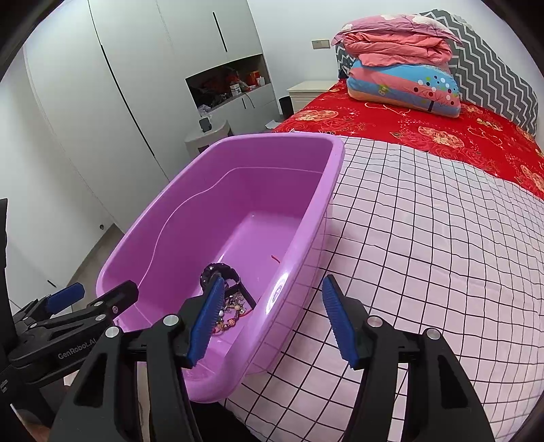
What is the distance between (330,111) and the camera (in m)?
0.855

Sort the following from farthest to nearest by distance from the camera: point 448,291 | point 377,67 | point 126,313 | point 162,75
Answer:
point 162,75 > point 377,67 > point 448,291 > point 126,313

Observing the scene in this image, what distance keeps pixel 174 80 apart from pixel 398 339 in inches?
68.29

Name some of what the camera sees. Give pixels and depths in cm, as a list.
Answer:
- bed (425, 238): 33.4 cm

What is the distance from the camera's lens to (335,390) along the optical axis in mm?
221

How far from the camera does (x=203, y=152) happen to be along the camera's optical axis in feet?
1.152

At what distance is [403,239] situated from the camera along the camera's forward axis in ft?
1.135

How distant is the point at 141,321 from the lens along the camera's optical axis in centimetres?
21.8

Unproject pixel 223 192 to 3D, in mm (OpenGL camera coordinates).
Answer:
(-100, 80, -405)

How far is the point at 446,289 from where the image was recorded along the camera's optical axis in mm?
262

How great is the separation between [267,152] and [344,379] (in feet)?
1.271

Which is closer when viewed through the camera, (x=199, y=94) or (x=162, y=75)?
(x=162, y=75)

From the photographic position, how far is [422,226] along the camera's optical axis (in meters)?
0.352

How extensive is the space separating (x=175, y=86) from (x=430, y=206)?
1.662m

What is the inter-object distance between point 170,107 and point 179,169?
1.640 feet

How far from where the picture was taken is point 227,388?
11.0 centimetres

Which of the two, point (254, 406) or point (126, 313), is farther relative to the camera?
point (254, 406)

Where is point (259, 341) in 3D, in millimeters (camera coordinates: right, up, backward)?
(-9, -75, -130)
